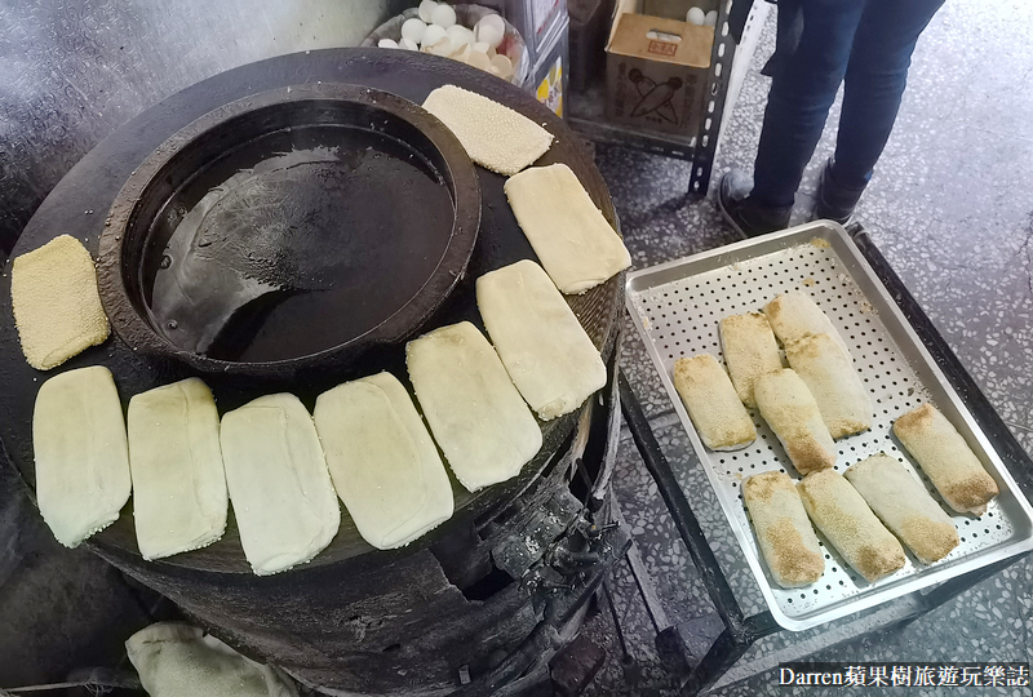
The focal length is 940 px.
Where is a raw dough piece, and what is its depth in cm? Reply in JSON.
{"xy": [176, 469], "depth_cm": 77.7}
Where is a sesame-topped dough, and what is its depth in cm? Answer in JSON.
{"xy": [490, 129], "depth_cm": 94.4}
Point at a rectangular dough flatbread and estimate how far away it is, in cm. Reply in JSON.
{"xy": [80, 453], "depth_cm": 78.3}
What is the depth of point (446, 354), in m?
0.806
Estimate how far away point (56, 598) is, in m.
1.134
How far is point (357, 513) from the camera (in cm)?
76.3
